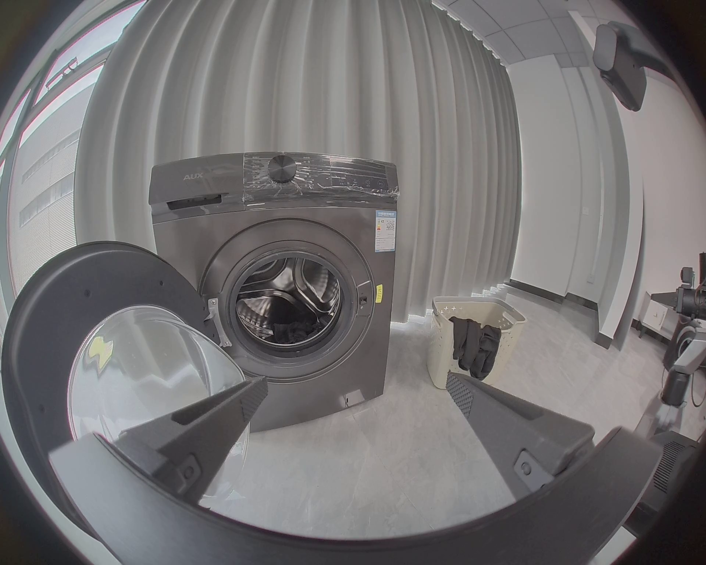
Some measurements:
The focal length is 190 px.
How far back from the lens is point (x=395, y=201), in cm? Return JSON.

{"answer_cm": 47.5}

Point (x=502, y=170) vs point (x=199, y=154): is the first one farther from the camera? Return JSON.

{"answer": true}

distance from camera to point (x=417, y=423), in cm? Return JSON.

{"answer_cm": 58.6}

Can you tell if point (x=242, y=415) is closer to the camera than point (x=392, y=137)? Return JSON.

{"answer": true}

